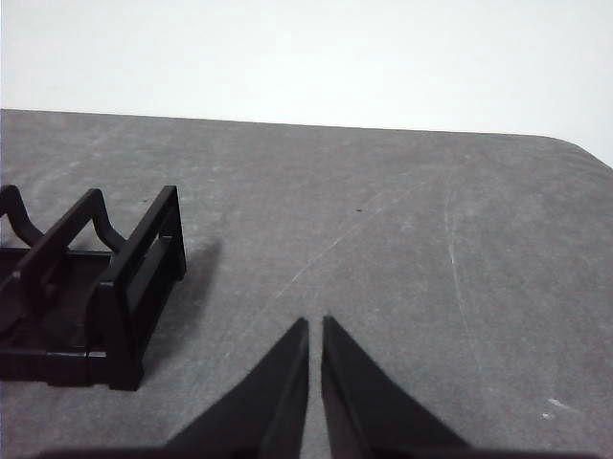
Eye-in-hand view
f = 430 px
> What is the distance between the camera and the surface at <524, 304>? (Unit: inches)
13.4 in from the camera.
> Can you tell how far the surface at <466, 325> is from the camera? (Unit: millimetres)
It's 316 mm away.
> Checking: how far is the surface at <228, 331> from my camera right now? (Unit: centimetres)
29.9 cm or so.
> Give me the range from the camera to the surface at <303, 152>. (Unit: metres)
Maybe 0.604 m.
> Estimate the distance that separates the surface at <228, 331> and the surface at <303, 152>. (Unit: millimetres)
356 mm or so.
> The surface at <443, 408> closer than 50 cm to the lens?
Yes.
